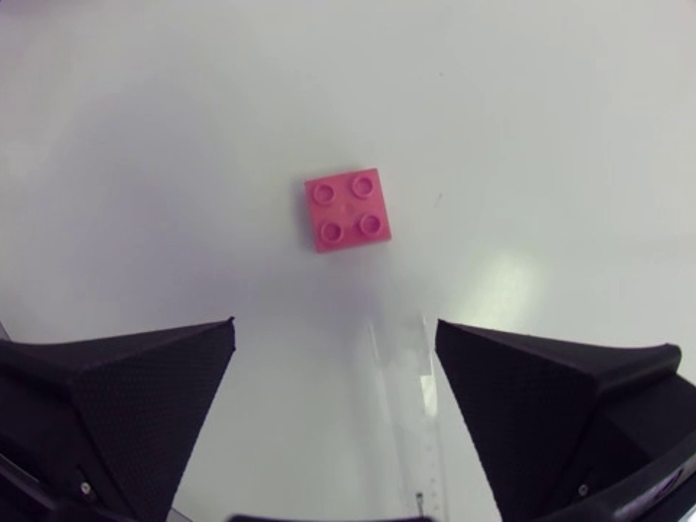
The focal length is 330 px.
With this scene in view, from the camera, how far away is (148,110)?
153 millimetres

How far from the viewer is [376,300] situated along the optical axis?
156 mm

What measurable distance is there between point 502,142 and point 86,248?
24.9 cm

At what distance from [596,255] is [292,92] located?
195mm

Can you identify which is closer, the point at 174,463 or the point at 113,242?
the point at 174,463

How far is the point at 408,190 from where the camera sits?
0.505 feet

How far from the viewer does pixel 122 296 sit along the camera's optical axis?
0.156m

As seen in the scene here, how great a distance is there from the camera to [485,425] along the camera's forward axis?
0.084 m

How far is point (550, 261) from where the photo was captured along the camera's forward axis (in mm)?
155

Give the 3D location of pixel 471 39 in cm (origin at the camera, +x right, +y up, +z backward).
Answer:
(7.4, 12.7, -15.1)

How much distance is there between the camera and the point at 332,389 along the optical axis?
157mm

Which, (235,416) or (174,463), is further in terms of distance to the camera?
(235,416)

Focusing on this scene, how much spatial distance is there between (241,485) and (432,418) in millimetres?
121

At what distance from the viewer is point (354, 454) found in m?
0.159

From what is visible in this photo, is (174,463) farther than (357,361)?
No

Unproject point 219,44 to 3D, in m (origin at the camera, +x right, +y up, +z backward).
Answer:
(-0.075, 0.126, -0.151)

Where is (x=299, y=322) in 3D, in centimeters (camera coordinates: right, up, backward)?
(-2.3, -3.0, -15.6)

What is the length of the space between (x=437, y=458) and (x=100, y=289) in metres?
0.219

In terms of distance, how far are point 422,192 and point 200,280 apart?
11.9cm

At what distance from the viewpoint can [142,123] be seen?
0.153m

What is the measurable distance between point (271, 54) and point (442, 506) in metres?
0.288
